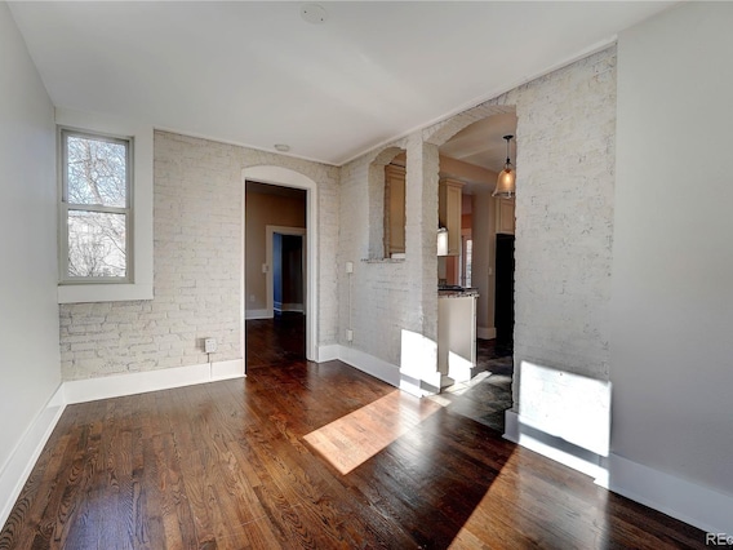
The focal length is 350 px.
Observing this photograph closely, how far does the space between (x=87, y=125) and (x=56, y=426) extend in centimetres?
271

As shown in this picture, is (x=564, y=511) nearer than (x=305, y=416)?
Yes

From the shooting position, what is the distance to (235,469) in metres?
2.27

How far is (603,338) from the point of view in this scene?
7.08 feet

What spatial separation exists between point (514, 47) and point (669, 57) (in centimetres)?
84

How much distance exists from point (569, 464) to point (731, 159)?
77.8 inches

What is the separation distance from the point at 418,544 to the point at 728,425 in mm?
1625

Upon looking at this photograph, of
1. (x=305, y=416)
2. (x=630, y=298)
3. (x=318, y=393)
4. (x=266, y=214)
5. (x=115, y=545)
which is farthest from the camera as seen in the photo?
(x=266, y=214)

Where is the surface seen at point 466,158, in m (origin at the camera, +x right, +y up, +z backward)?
(1.55, 1.80, -5.32)

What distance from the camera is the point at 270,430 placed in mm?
2818

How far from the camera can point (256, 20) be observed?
206 cm

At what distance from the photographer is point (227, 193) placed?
4.17m

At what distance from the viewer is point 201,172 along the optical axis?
400 centimetres

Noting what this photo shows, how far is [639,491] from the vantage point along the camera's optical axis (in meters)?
1.94

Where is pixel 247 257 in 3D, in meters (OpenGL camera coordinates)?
(-2.76, 0.40, -8.19)

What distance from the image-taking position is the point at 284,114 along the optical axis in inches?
132

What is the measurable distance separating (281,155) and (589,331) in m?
3.91

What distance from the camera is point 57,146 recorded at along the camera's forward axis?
3.31 metres

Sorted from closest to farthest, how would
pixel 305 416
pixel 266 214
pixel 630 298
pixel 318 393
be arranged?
1. pixel 630 298
2. pixel 305 416
3. pixel 318 393
4. pixel 266 214

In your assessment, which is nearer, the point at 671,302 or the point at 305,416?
the point at 671,302

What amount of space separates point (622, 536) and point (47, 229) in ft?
14.5

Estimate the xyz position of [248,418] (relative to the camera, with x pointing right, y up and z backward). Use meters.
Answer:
(-1.01, -1.24, -3.04)
